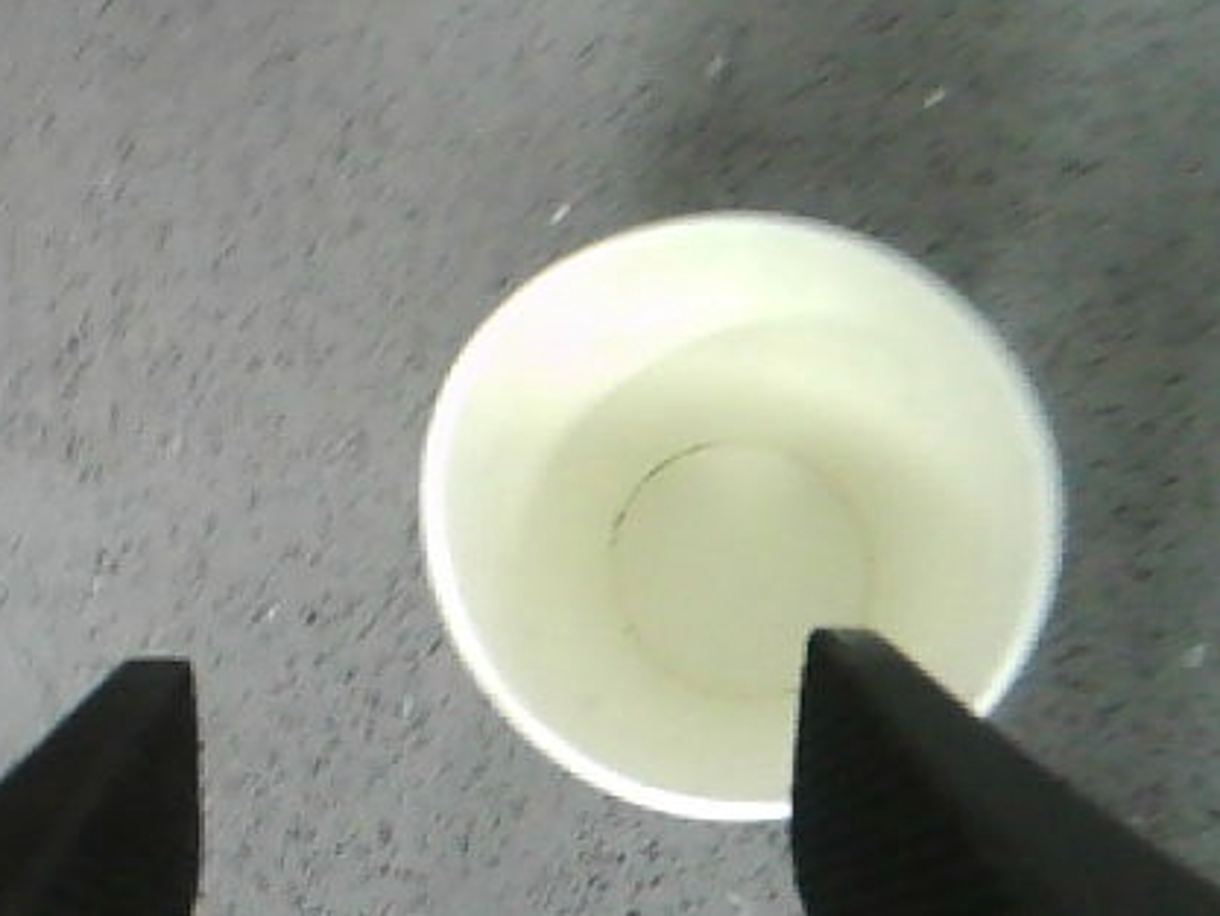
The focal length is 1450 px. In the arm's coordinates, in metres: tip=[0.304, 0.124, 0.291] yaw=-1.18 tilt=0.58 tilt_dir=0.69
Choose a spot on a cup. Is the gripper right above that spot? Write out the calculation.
Cup: pixel (735, 434)
Spot straight below the gripper: (653, 672)
Gap right in the picture ≈ 0.019 m
Gap up in the picture ≈ 0.051 m
Picture right, in the arm's axes = (cos(yaw), sin(yaw)) = (cos(-1.18), sin(-1.18)) = (0.381, -0.925)
Picture up, in the arm's axes = (-sin(yaw), cos(yaw)) = (0.925, 0.381)
Move = gap right × picture right + gap up × picture up = 0.019 × (0.381, -0.925) + 0.051 × (0.925, 0.381) = (0.054, 0.002) m
New position = tip + move = (0.304, 0.124) + (0.054, 0.002) = (0.358, 0.126) m
Length of the move = √(0.054² + 0.002²) = 0.054 m
Lined up (within 0.02 m)? 0.054 ≥ 0.02, so no
